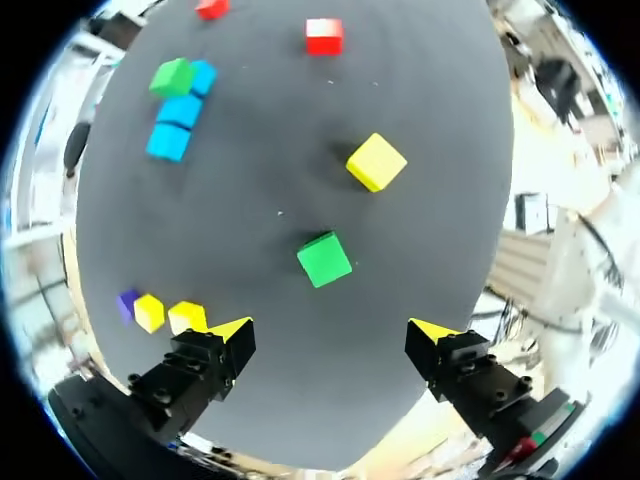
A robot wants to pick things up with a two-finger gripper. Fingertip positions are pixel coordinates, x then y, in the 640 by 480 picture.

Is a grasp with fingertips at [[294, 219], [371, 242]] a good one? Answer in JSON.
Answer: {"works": false, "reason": "slips"}

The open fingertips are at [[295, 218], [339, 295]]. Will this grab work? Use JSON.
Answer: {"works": true}

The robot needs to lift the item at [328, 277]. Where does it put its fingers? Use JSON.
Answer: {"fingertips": [[296, 268], [354, 240]]}

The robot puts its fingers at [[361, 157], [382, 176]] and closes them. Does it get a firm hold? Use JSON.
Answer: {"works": false, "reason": "too_narrow"}

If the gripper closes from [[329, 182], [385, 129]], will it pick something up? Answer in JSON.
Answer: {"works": true}

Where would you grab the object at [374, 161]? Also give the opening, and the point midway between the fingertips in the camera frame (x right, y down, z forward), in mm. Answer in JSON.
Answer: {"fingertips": [[346, 144], [396, 189]], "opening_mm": 53, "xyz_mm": [34, -61, 156]}

